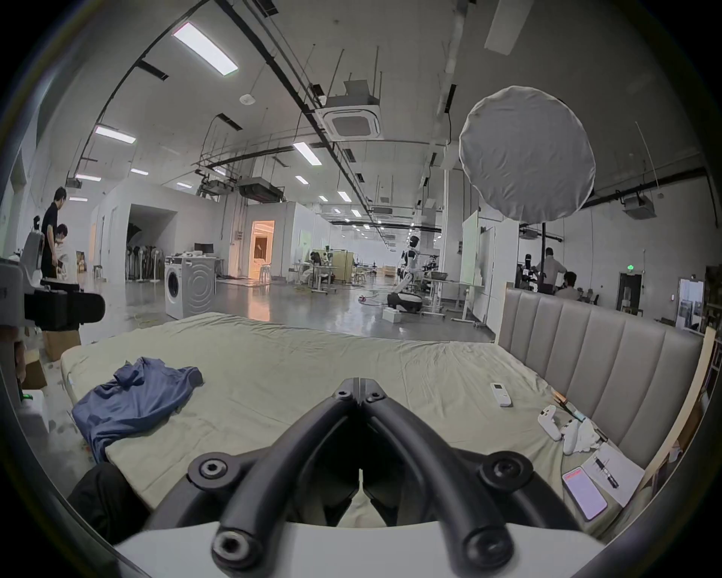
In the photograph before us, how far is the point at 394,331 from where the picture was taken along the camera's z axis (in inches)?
114.82

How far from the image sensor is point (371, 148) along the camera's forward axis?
6.319m

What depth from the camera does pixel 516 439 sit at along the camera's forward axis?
0.361 metres

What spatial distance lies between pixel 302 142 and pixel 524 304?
4.724 m

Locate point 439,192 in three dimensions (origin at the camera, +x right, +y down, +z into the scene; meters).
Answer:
(2.781, -3.440, 6.772)

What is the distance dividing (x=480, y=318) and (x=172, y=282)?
4947mm

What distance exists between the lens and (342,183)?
24.201 feet

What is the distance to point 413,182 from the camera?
7807mm

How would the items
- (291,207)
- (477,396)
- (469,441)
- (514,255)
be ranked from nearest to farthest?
(469,441) < (477,396) < (514,255) < (291,207)

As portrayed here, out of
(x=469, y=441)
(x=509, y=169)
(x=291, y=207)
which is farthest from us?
(x=291, y=207)

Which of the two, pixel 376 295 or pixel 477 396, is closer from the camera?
pixel 477 396

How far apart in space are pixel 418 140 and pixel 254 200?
19.570ft

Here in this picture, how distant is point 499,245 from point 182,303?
4531 millimetres

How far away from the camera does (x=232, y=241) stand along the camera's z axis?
6763mm

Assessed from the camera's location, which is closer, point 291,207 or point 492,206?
point 492,206

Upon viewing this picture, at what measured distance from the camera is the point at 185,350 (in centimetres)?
67.2

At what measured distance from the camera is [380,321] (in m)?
3.394

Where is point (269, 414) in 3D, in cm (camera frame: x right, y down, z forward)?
(-23.7, 32.4, 45.9)

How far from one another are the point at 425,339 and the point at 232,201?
25.955ft

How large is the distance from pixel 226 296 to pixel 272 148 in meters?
5.399

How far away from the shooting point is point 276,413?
0.469 metres

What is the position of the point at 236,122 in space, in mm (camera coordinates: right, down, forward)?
(-3864, -5179, 4526)
